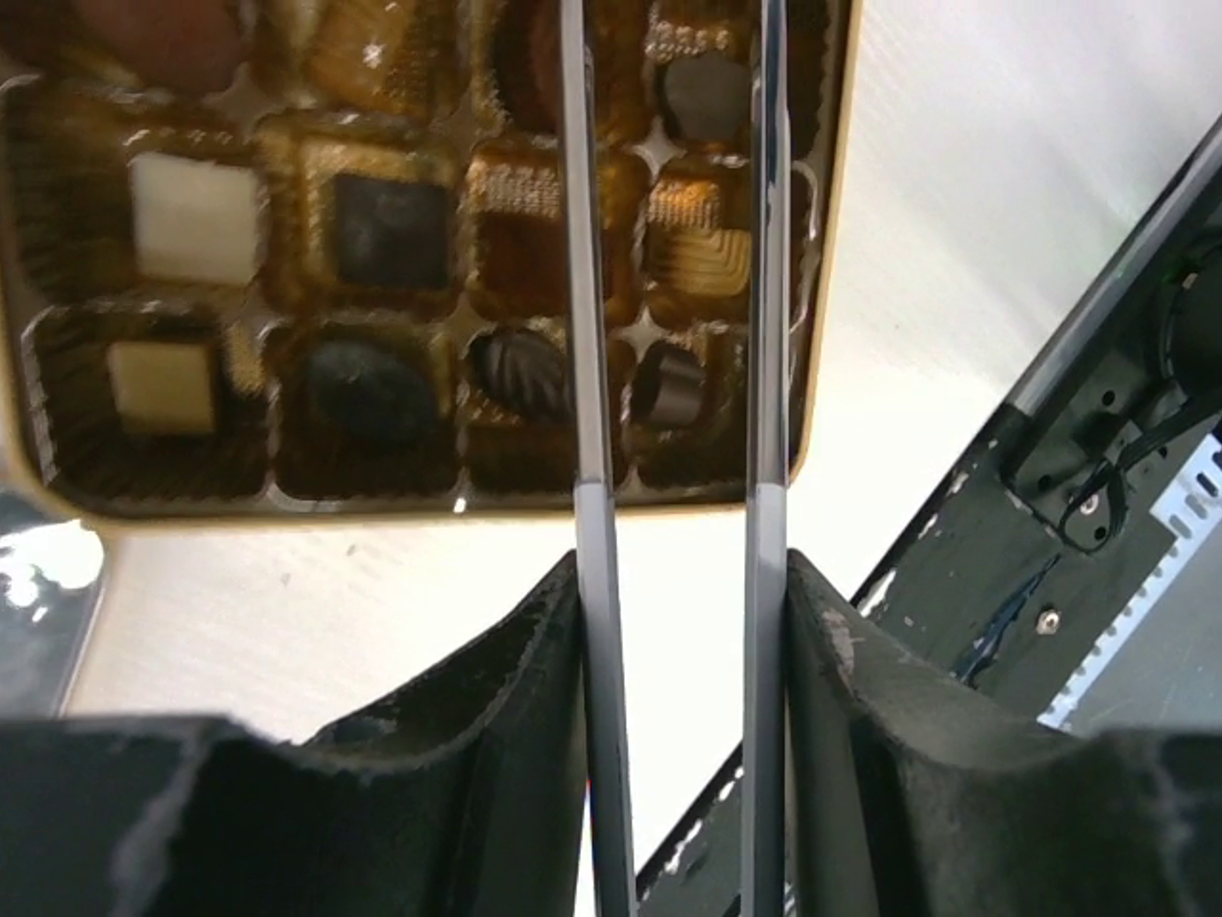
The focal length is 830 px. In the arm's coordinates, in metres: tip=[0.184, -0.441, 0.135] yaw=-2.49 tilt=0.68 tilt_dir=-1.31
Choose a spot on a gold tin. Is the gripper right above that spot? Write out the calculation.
Gold tin: at (270, 224)
Where the gripper would land: (608, 467)
Gap right in the picture ≈ -0.075 m
Gap up in the picture ≈ 0.061 m
Picture right, in the arm's axes = (cos(yaw), sin(yaw)) = (cos(-2.49), sin(-2.49)) = (-0.795, -0.606)
Picture up, in the arm's axes = (-sin(yaw), cos(yaw)) = (0.606, -0.795)
Move = gap right × picture right + gap up × picture up = -0.075 × (-0.795, -0.606) + 0.061 × (0.606, -0.795) = (0.097, -0.003) m
New position = tip + move = (0.184, -0.441) + (0.097, -0.003) = (0.281, -0.444) m
Length of the move = √(0.097² + (-0.003)²) = 0.097 m
Lined up (within 0.02 m)? 0.097 ≥ 0.02, so no
